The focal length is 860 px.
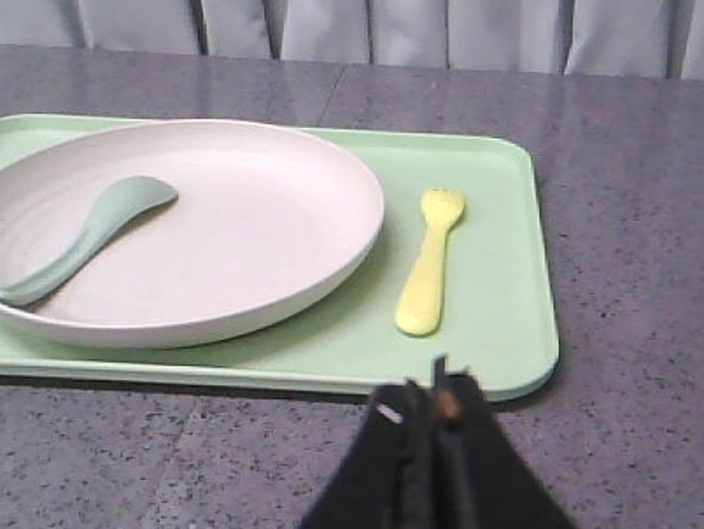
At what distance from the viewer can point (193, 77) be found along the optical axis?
732mm

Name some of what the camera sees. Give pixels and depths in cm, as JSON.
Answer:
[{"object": "pale-yellow fork", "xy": [433, 260], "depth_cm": 47.0}, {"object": "teal spoon", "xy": [86, 237], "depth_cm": 48.4}]

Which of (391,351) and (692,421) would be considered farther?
(391,351)

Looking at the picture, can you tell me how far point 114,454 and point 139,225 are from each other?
0.591 feet

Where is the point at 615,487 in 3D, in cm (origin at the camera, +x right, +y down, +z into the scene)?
(10.4, 8.8, 34.0)

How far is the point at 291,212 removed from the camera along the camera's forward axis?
0.53 meters

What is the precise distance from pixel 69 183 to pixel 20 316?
162 millimetres

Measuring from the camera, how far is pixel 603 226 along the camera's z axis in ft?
1.69

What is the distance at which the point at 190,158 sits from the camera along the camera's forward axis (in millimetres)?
563

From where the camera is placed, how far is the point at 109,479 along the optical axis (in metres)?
0.35

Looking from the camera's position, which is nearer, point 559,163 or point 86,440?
point 86,440

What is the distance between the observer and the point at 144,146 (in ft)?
1.83

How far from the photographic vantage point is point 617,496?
0.34m

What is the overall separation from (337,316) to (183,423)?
9.6 centimetres

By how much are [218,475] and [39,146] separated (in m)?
0.34

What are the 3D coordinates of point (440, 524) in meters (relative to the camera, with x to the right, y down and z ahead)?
(0.010, 0.028, 0.095)

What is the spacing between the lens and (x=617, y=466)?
0.35m
